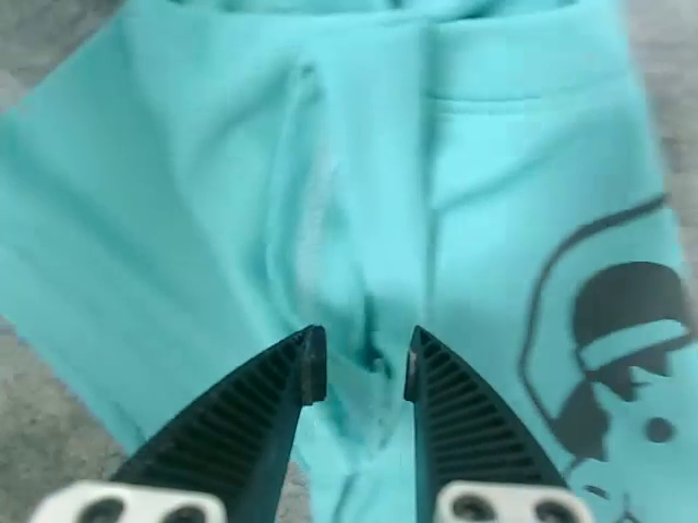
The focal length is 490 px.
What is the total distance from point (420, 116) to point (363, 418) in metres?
0.09

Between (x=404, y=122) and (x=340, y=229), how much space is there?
0.118ft

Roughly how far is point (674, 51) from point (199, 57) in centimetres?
14.2

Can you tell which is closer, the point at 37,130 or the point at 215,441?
the point at 215,441

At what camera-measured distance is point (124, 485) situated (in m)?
0.08

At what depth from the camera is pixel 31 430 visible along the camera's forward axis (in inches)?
6.72

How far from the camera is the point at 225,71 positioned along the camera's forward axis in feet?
0.46

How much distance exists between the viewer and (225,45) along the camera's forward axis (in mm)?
141

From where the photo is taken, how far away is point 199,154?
0.15 meters

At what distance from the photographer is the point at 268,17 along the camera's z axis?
0.456 ft

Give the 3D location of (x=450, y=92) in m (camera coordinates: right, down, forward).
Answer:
(0.031, -0.048, 0.144)

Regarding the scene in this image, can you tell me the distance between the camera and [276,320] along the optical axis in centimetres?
15.5

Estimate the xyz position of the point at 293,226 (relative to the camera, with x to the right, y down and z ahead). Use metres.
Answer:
(-0.015, -0.010, 0.149)

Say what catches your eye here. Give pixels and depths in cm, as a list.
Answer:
- teal shirt (197, 218): 15.1 cm

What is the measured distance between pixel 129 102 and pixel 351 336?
0.313 feet

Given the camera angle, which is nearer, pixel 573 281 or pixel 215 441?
pixel 215 441

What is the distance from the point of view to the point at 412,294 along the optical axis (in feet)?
0.49
